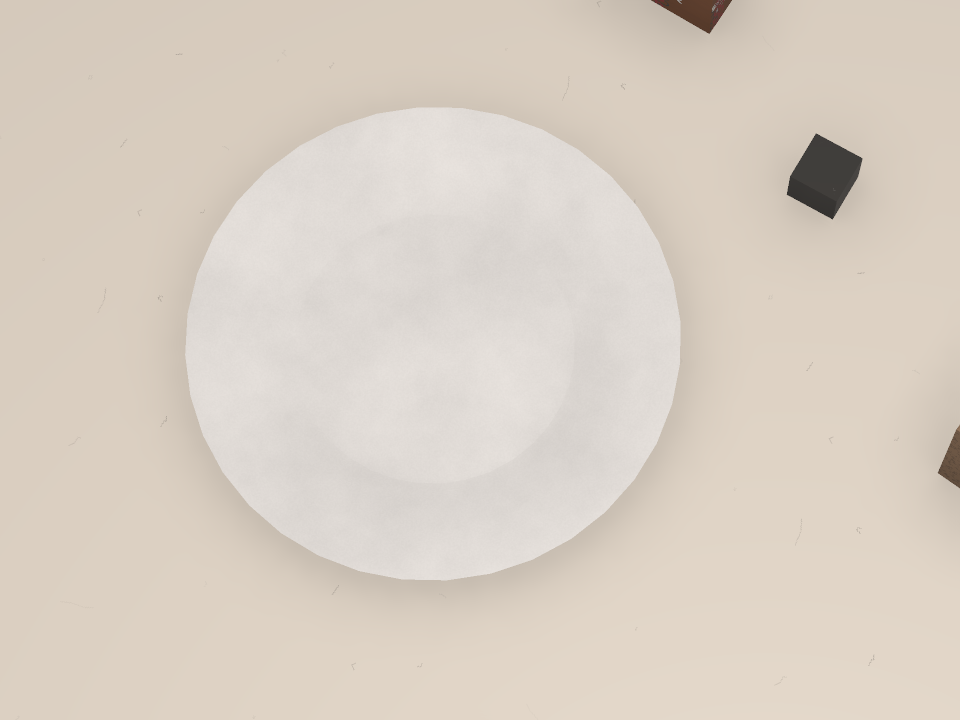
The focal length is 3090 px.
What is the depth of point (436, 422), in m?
1.39
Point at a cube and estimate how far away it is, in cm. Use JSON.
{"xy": [824, 176], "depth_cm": 139.8}
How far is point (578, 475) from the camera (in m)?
1.37
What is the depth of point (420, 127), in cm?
142.0
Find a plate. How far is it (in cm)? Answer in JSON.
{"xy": [433, 343], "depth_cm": 140.2}
